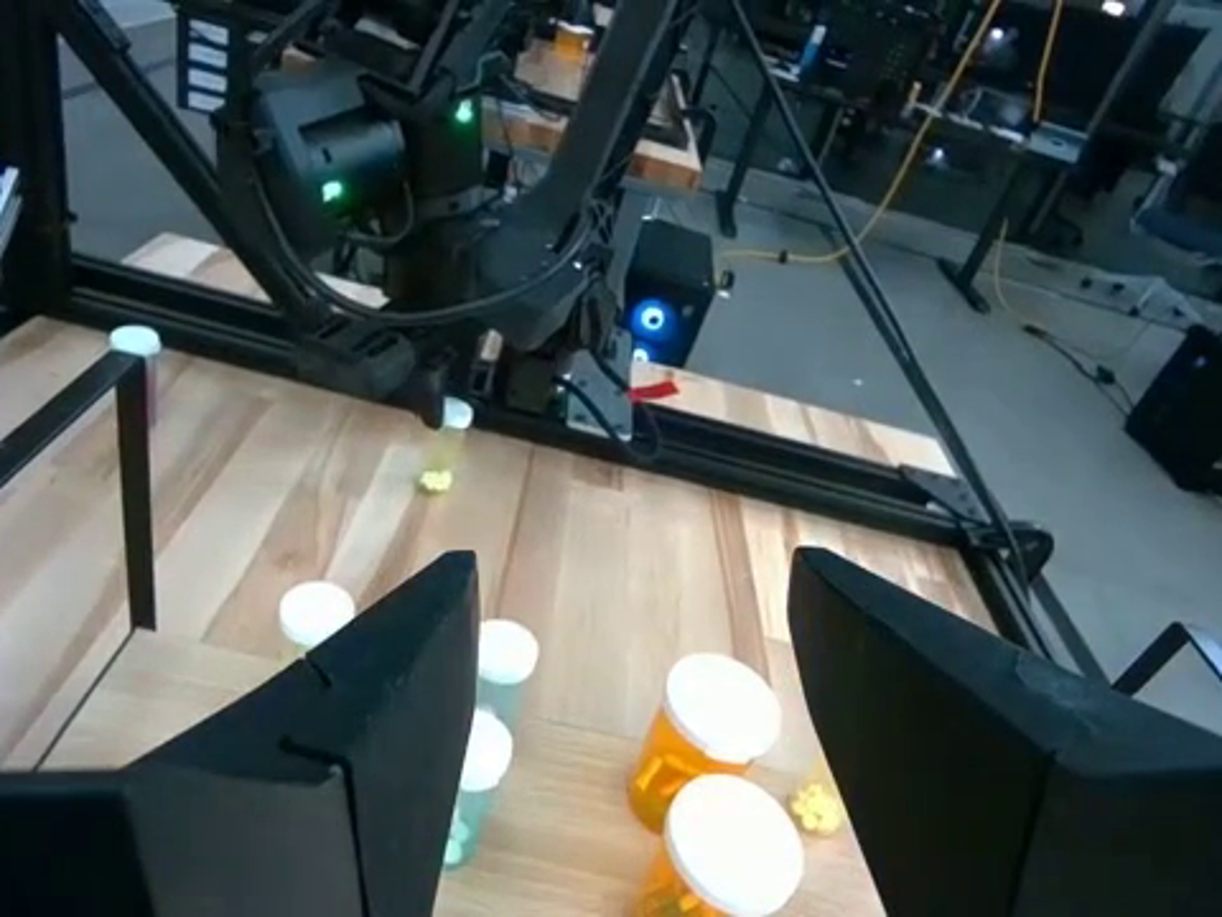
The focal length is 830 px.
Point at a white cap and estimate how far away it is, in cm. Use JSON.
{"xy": [724, 711], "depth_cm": 30.8}
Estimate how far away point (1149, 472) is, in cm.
283.6
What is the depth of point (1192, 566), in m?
2.369
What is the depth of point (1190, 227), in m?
3.956
